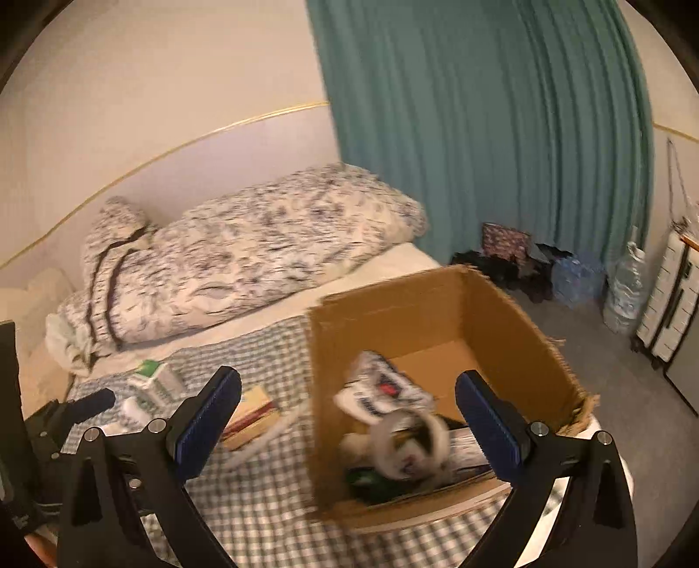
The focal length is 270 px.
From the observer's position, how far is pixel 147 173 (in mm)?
962

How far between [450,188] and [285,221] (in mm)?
1163

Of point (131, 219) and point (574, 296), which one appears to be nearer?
point (131, 219)

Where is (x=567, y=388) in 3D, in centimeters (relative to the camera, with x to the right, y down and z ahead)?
(18.5, 8.1, 16.3)

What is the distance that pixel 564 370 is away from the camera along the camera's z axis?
0.169 meters

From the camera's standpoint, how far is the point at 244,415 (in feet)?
1.176

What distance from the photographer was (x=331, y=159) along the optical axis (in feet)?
3.925

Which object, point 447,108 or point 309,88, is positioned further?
point 447,108

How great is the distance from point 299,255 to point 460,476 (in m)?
0.589

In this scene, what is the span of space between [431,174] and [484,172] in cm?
41.4

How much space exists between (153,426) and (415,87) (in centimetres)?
161.6

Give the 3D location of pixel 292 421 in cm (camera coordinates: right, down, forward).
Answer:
(-8.5, 19.2, 36.4)

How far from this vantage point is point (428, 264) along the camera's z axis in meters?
0.684

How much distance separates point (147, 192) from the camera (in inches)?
39.52

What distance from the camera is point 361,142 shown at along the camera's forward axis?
1.230 m

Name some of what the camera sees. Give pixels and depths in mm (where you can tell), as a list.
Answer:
- white printed packet (380,389): 311 mm
- patterned folded duvet (244,257): 653 mm
- teal curtain (479,130): 1308 mm
- cardboard box (332,384)
- yellow-and-red packet (253,409): 369 mm

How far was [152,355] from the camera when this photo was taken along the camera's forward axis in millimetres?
590

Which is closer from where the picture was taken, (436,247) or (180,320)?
(180,320)
